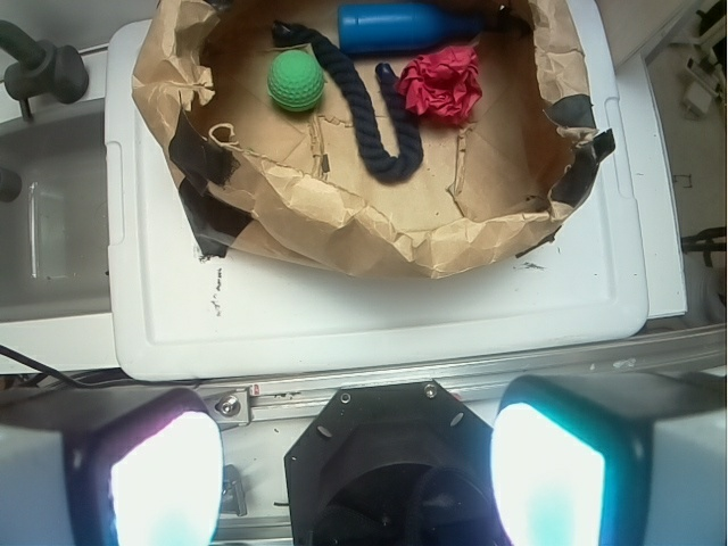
In this picture, how far from the camera is point (x=206, y=218)?
A) 0.469m
B) 0.229m
-> B
In this picture, how far from the camera is the white lid at pixel (x=374, y=312)?
A) 0.275m
B) 0.536m
C) 0.141m
-> A
In this picture, how far from the camera is point (x=300, y=341)?
A) 0.274m
B) 0.426m
-> A
In this picture, how far from the camera is point (x=160, y=214)?
A) 0.283m
B) 0.140m
C) 0.070m
-> A
In this picture, how far from the camera is point (x=126, y=47)?
A) 0.289m
B) 0.426m
C) 0.196m
-> A
